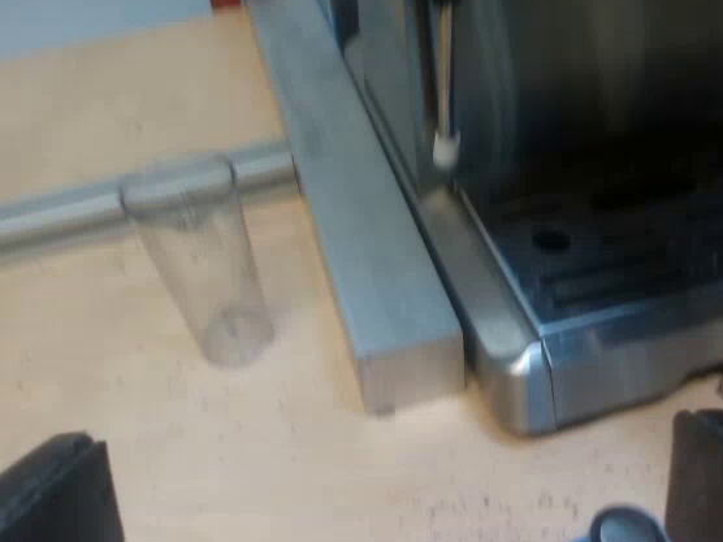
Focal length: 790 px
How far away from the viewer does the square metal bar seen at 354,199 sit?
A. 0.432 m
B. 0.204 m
A
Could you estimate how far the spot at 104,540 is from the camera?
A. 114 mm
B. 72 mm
A
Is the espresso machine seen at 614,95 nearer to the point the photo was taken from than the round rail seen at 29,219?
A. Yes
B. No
A
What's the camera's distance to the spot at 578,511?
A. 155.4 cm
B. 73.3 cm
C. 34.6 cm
C
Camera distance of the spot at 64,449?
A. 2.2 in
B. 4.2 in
B
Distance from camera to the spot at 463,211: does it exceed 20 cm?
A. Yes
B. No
A
